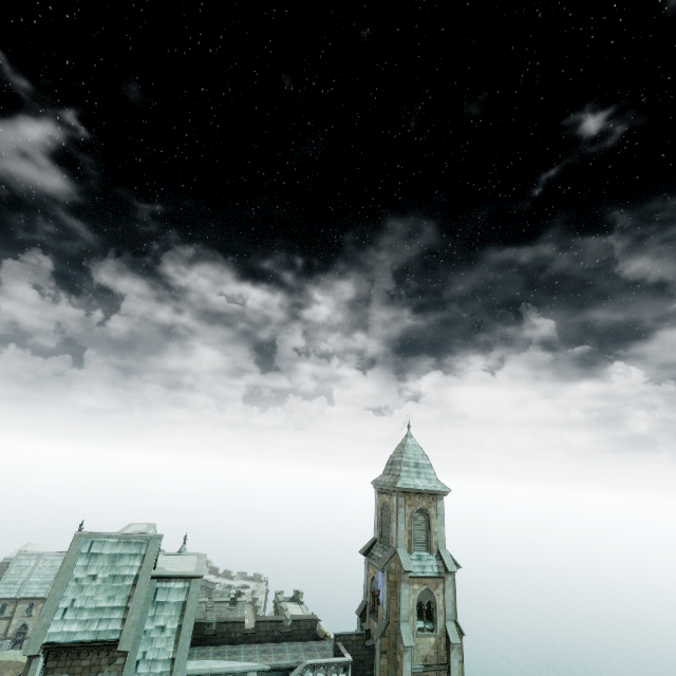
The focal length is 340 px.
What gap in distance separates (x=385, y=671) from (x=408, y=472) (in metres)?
14.5

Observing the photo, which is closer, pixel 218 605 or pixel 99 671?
pixel 99 671

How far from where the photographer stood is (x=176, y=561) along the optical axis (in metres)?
27.8

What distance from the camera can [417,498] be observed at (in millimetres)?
31156

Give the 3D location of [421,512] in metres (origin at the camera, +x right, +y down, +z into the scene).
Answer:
(7.69, 16.02, 30.97)

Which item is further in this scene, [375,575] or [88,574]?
[375,575]

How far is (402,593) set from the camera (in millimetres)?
27344

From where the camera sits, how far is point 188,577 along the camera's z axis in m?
24.8

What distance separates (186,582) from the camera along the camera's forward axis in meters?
24.7

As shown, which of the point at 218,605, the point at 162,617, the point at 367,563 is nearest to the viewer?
the point at 162,617

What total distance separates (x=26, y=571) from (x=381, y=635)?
7402 cm

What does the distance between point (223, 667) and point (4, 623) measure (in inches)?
2544

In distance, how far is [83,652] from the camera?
20.4 meters

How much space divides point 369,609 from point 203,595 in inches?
1096

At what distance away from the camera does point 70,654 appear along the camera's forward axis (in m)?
20.2

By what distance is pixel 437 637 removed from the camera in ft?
88.8

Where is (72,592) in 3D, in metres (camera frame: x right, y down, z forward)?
(-16.96, 16.22, 21.58)

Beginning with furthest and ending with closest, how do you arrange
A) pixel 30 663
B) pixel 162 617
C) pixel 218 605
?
pixel 218 605 → pixel 162 617 → pixel 30 663

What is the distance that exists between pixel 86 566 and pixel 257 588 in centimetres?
5250

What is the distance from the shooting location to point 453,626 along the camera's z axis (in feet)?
90.5

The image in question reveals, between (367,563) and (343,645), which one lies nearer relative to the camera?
(343,645)

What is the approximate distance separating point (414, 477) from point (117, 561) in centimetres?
2414

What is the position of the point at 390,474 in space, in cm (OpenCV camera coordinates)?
(521, 1363, 3369)
